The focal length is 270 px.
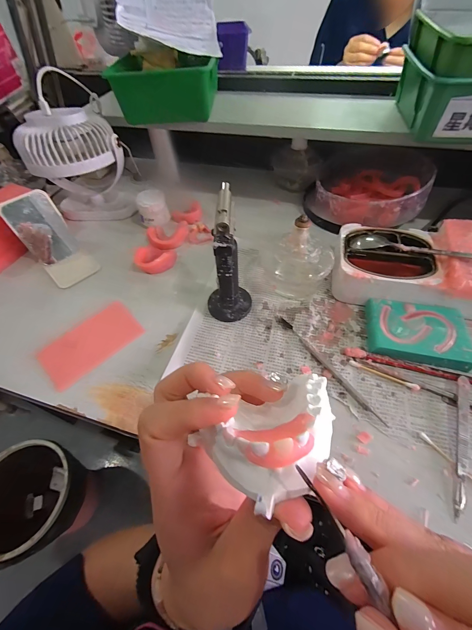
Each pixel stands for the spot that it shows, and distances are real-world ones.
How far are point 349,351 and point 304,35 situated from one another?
4.444ft

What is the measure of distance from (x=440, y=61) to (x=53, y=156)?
510 mm

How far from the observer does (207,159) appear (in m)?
0.57

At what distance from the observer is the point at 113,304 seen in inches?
14.95

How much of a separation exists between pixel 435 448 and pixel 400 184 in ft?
1.46

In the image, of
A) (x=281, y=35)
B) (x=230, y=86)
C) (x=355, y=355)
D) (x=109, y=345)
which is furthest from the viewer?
(x=281, y=35)

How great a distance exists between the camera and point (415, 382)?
293 millimetres

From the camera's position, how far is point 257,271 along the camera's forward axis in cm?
41.1

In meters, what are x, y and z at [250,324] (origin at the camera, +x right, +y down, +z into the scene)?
(0.019, 0.012, 0.356)

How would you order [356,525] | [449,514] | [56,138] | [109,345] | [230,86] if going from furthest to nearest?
[230,86], [56,138], [109,345], [449,514], [356,525]

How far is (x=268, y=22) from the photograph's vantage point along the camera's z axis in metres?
1.01

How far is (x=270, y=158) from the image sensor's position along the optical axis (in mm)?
552

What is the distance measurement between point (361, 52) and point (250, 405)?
117.0 cm

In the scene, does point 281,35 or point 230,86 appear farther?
point 281,35

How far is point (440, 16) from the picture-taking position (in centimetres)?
37.7

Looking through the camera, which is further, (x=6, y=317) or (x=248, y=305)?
(x=6, y=317)

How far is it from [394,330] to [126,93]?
49.2cm

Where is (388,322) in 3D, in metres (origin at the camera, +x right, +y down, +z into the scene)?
(0.184, 0.009, 0.325)

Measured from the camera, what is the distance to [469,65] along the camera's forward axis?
0.911 ft

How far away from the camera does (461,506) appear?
0.23 m

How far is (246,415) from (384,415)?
20.1cm

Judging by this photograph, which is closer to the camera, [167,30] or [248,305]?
[248,305]

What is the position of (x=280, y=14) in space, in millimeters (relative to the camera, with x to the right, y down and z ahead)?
(165, -1110, 998)
